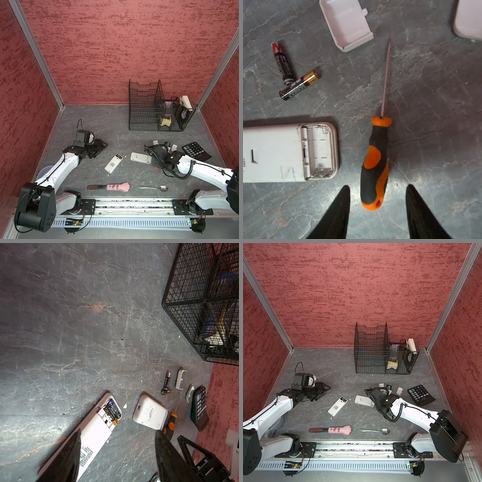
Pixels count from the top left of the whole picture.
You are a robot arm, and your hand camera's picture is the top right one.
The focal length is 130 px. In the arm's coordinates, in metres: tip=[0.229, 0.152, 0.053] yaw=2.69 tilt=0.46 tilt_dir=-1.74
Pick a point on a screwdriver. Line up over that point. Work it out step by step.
Screwdriver: at (376, 157)
Spot straight below the gripper: (378, 178)
Error right in the image ≈ -0.002 m
Error up in the image ≈ 0.016 m
Image right, in the arm's axes = (cos(yaw), sin(yaw)) = (cos(2.69), sin(2.69)) = (-0.900, 0.436)
Image up, in the arm's axes = (-sin(yaw), cos(yaw)) = (-0.436, -0.900)
Move = error right × image right + error up × image up = -0.002 × (-0.900, 0.436) + 0.016 × (-0.436, -0.900) = (-0.005, -0.015) m
New position = tip + move = (0.229, 0.152) + (-0.005, -0.015) = (0.224, 0.137) m
Length of the move = √((-0.005)² + (-0.015)²) = 0.016 m
Lined up before moving (within 0.02 m)? 0.016 < 0.02, so yes
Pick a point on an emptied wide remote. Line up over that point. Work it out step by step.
Emptied wide remote: at (266, 153)
Spot straight below the gripper: (378, 178)
Error right in the image ≈ -0.112 m
Error up in the image ≈ 0.016 m
Image right, in the arm's axes = (cos(yaw), sin(yaw)) = (cos(2.69), sin(2.69)) = (-0.900, 0.436)
Image up, in the arm's axes = (-sin(yaw), cos(yaw)) = (-0.436, -0.900)
Move = error right × image right + error up × image up = -0.112 × (-0.900, 0.436) + 0.016 × (-0.436, -0.900) = (0.094, -0.063) m
New position = tip + move = (0.229, 0.152) + (0.094, -0.063) = (0.323, 0.089) m
Length of the move = √(0.094² + (-0.063)²) = 0.113 m
Lined up before moving (within 0.02 m)? 0.113 ≥ 0.02, so no
